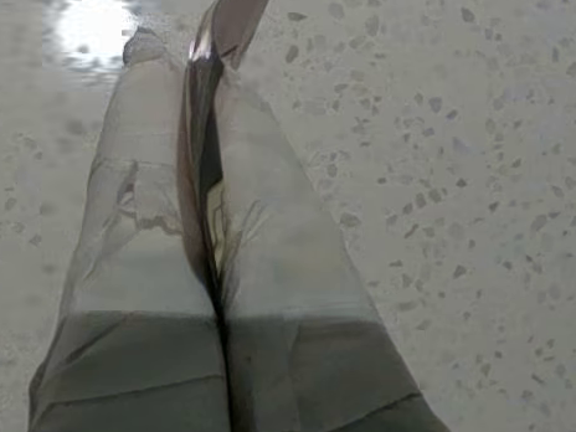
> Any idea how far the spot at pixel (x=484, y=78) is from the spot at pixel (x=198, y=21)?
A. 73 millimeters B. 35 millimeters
A
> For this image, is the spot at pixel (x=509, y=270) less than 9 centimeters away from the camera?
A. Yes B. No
B
